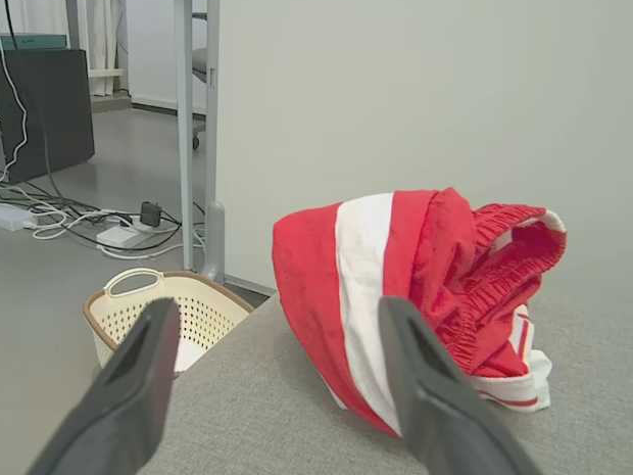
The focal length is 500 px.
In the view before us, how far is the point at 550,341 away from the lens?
1.334 ft

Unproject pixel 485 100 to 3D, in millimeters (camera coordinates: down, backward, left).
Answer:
(-209, -803, -259)

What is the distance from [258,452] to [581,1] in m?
0.73

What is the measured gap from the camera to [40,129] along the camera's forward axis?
75.49 inches

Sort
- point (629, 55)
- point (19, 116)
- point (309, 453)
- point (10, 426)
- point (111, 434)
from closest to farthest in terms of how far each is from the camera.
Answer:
point (111, 434) < point (309, 453) < point (629, 55) < point (10, 426) < point (19, 116)

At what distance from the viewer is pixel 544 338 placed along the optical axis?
40.9 centimetres

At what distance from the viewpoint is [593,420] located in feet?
1.03

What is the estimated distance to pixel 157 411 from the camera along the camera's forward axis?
0.08 metres

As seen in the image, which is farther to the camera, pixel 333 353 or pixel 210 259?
pixel 210 259

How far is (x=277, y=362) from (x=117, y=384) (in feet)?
0.97

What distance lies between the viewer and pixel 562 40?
2.421 ft

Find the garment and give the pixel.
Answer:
(422, 289)

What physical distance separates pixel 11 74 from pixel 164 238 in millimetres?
856

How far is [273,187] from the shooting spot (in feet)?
3.33

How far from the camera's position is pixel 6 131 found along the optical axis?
1767 mm

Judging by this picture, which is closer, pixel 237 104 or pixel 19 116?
pixel 237 104

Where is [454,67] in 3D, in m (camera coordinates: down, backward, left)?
(-0.261, -0.808, -0.213)

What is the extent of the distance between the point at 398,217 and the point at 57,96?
2.06 metres
